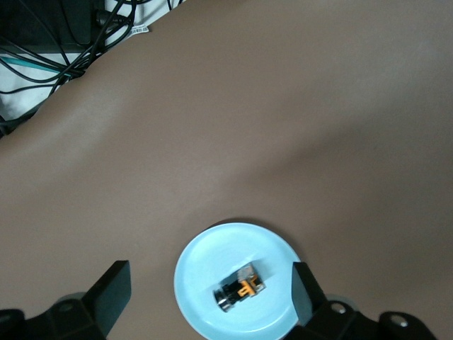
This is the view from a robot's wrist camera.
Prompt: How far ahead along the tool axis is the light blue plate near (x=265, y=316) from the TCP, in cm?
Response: 21.4

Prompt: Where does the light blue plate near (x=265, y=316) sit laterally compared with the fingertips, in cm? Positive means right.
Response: 6.2

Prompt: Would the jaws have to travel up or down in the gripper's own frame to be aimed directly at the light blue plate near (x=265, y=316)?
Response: down

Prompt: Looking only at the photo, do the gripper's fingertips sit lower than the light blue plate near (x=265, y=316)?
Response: no

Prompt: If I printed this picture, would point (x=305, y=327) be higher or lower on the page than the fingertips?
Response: lower

